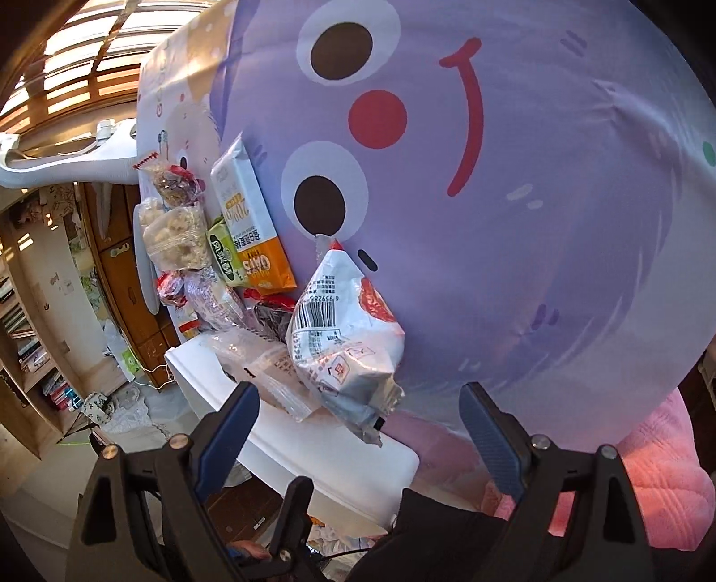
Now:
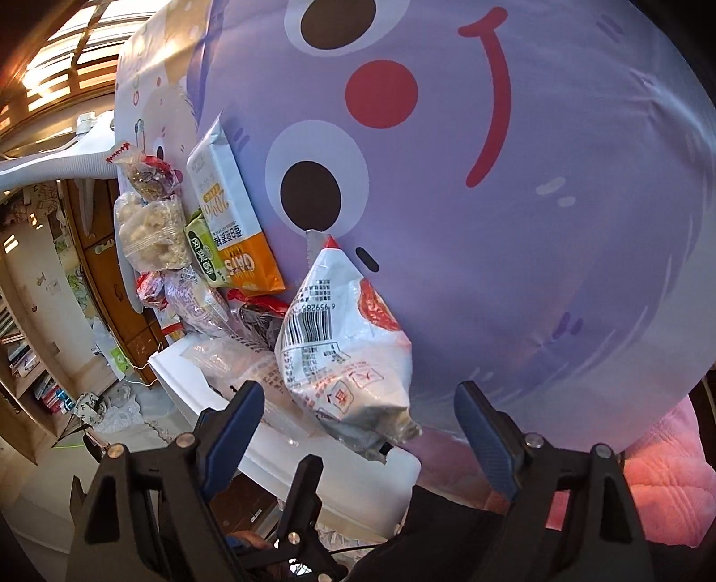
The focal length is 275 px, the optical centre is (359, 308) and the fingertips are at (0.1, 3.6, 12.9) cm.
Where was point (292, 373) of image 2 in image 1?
[300, 352]
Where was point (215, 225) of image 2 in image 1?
[235, 229]
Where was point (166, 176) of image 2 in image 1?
[190, 184]
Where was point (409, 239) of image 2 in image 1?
[403, 243]
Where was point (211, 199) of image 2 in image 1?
[233, 207]
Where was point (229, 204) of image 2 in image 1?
[249, 211]
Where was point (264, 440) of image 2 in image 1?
[269, 426]
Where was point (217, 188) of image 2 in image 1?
[238, 197]
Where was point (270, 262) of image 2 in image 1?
[284, 263]
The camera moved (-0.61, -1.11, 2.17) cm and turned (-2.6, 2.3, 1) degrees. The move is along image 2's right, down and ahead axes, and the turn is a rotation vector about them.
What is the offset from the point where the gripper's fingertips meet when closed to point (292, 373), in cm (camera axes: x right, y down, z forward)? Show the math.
Same point in image 1: (300, 352)
Lens distortion: small
Corrected for the turn = (300, 352) rotated by (2.6, -2.3, -1) degrees = (289, 341)
Disparity in y = 341 − 373 = -32 px
Pixels from centre = 341 − 308 = 33 px
Depth = (focal length × move down − pixels from centre × move ahead) ÷ disparity = (275 × (-1.11) − 33 × 2.17) ÷ (-32) = (-305.25 − 71.61) ÷ (-32) = -376.86 ÷ (-32) = 11.8 cm
Right of the camera ≈ -3.0 cm
Down from the camera ≈ 2.9 cm
From the fingertips = (right, down, depth) − fingertips = (-3.0, 2.9, 11.8) − (0.1, 3.6, 12.9) = (-3.1, -0.7, -1.1) cm
Would closing now pinch that exact spot? maybe
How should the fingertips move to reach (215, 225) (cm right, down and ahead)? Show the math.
Same point in image 1: (235, 229)
Lens distortion: too large to triangulate
Estimated depth ≈ 15.9 cm
Right of the camera ≈ -9.6 cm
Down from the camera ≈ -5.6 cm
From the fingertips = (right, down, depth) − fingertips = (-9.6, -5.6, 15.9) − (0.1, 3.6, 12.9) = (-9.7, -9.2, 3.0) cm
Would closing now pinch that exact spot? no
